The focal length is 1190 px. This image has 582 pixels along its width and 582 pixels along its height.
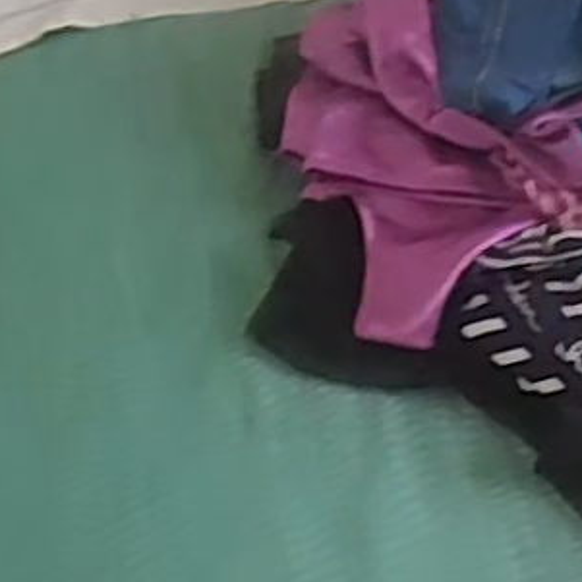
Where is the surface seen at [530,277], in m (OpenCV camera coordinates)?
(0.140, -0.008, 0.693)

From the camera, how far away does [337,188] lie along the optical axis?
0.82 meters

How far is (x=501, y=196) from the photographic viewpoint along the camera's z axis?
754 mm

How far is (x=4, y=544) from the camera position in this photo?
2.237ft

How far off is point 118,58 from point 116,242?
8.89 inches

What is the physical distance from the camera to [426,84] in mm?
815

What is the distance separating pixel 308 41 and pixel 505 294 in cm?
30.2

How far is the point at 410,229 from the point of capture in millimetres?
769

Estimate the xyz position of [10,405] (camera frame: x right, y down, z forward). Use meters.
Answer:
(-0.165, 0.066, 0.748)

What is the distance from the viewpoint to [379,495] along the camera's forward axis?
26.33 inches

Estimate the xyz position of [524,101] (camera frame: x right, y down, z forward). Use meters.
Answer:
(0.154, -0.124, 0.769)

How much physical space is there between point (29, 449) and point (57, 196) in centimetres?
22.1

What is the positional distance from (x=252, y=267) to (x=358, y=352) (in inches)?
4.27

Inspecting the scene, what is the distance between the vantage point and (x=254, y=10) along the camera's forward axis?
3.548 feet

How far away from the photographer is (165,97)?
3.096 ft

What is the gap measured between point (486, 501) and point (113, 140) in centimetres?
41.5

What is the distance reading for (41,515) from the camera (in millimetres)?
690
